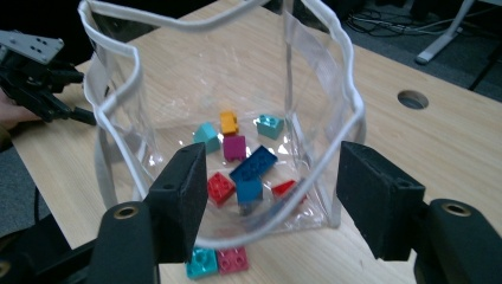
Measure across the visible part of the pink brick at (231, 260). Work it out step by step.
Real size ≈ 3.2 cm
Opposite edges: (218, 263), (247, 258)
Size in the image = sqrt((247 - 218)^2 + (263 - 258)^2) = 29 px
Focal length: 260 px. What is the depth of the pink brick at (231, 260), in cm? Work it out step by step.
Distance from the camera = focal length * real size / size in the image = 260 * 3.2 / 29 = 28.7 cm
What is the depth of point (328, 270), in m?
0.278
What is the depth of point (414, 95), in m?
0.450
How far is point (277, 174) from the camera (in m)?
0.354
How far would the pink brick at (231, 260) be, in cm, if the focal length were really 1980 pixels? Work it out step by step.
Distance from the camera = focal length * real size / size in the image = 1980 * 3.2 / 29 = 218.5 cm
